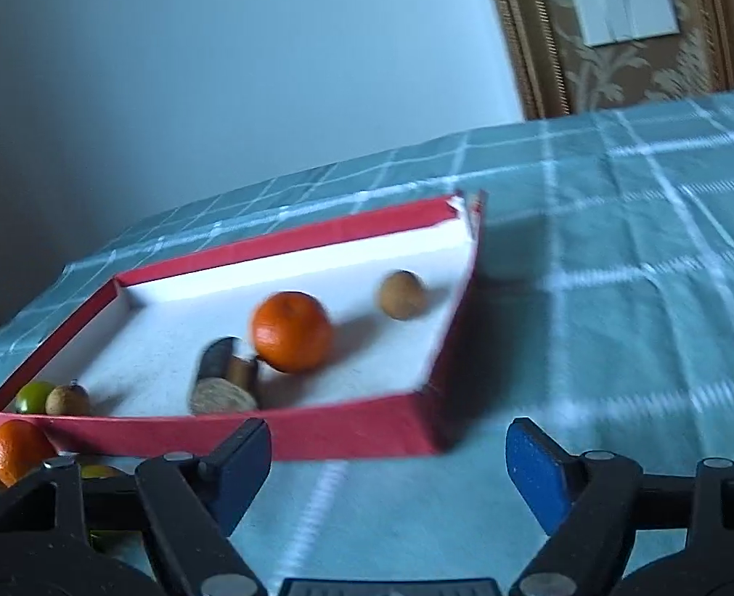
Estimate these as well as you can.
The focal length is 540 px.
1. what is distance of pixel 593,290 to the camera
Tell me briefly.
The depth is 268mm.
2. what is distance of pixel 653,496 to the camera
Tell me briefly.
The depth is 79mm.
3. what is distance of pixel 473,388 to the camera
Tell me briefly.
The depth is 235mm.
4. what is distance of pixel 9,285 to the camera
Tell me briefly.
The depth is 1037mm.
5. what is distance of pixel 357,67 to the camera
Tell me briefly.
The depth is 851mm.
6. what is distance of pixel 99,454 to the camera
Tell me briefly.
The depth is 273mm.
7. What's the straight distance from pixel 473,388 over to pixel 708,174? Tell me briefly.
It's about 269mm.
